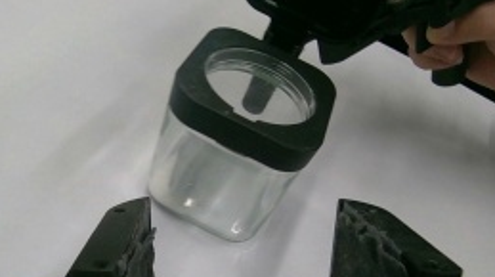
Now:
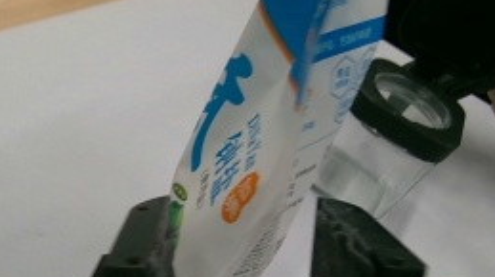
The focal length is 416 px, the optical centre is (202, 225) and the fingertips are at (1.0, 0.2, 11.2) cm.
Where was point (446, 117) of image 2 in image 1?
[311, 99]
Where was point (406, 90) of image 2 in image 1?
[264, 67]
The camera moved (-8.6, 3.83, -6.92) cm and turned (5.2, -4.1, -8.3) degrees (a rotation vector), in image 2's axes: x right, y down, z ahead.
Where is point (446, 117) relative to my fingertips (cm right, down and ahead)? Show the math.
Same point in image 1: (311, 99)
Lens distortion: small
Corrected for the turn = (311, 99) rotated by (-5.2, 4.1, 8.3) degrees = (355, 156)
Shift in x = 355 − 446 = -91 px
Pixels from centre = 355 − 202 = 153 px
Depth = (focal length × move right − pixels from centre × move ahead) ÷ shift = (416 × (-8.6) − 153 × (-6.92)) ÷ (-91) = (-3577.6 − (-1058.76)) ÷ (-91) = -2518.84 ÷ (-91) = 27.7 cm
Right of the camera ≈ 16.4 cm
Down from the camera ≈ -7.3 cm
Offset = (right, down, depth) − fingertips = (16.4, -7.3, 27.7) − (1.0, 0.2, 11.2) = (15.4, -7.5, 16.5) cm
Between the fingers? no
